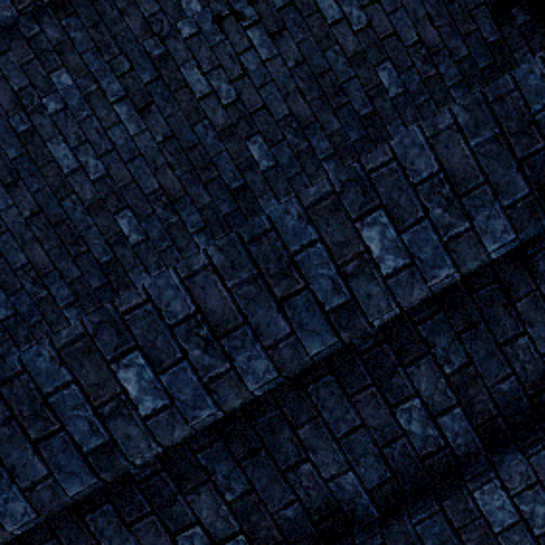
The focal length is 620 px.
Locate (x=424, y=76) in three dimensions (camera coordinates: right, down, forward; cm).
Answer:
(161, -207, 625)

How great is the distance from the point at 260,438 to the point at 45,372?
4.01 feet

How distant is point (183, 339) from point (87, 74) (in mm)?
4198

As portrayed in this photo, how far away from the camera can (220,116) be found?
6.50m

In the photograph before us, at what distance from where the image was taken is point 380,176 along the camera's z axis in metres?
3.20

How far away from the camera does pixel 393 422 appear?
3.64 m

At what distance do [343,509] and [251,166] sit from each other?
3.84 metres

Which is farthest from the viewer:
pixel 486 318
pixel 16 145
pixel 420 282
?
pixel 16 145

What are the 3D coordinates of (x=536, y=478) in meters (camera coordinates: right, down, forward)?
(1.49, 1.16, 3.30)

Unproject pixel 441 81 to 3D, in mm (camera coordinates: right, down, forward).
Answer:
(1795, -2012, 6240)

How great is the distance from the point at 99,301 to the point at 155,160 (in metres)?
1.58

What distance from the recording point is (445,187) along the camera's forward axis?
10.4ft

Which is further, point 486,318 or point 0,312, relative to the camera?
point 0,312

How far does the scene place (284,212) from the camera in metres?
3.27

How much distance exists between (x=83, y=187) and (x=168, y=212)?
0.88 m

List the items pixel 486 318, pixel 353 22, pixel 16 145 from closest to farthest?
pixel 486 318
pixel 353 22
pixel 16 145

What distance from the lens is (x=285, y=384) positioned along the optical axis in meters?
3.67

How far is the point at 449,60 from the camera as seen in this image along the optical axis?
6.21 m

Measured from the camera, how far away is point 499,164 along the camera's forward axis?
123 inches

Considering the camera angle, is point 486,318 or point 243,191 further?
point 243,191

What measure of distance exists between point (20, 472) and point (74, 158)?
3.90 m

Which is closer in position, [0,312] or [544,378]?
[544,378]

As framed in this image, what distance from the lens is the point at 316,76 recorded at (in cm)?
636
